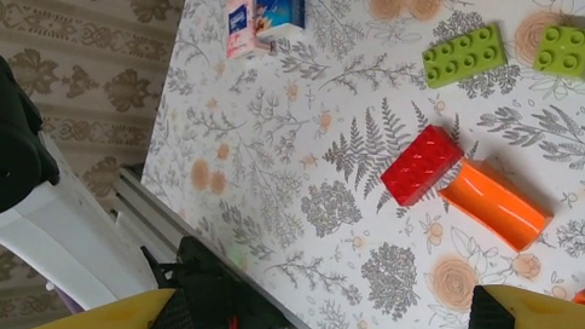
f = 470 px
Prompt: Suppose the orange lego at column 481, row 192 gets nudged to the left in the picture; would it end up more centred?
A: yes B: no
Response: A

Prompt: If the goal is to get the red two-by-four plastic brick at column 433, row 153 nearer the photo's vertical midline, should I tap its left or right side?
A: right B: left
Response: A

